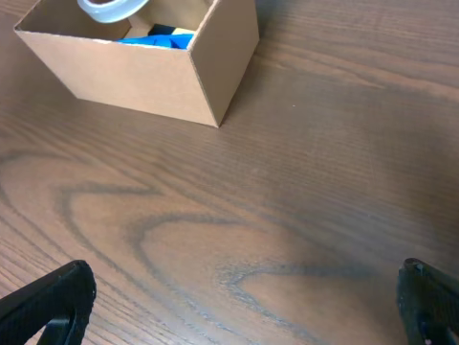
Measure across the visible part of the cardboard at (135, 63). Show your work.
Real size ≈ 21.2 cm
Edges: (45, 63), (247, 63)
Size in pixels = 247 - 45 = 202 px
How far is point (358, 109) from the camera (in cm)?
30.4
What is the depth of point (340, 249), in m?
0.245
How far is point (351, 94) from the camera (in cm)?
31.4
